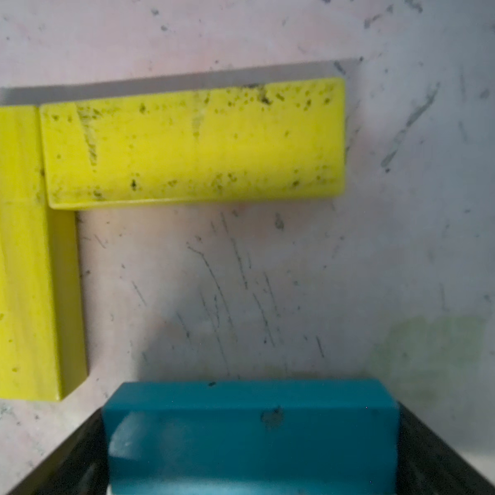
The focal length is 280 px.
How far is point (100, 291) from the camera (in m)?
0.107
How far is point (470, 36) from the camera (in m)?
0.086
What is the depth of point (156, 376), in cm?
10.8
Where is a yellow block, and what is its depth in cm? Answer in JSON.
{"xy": [245, 143], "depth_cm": 8.2}
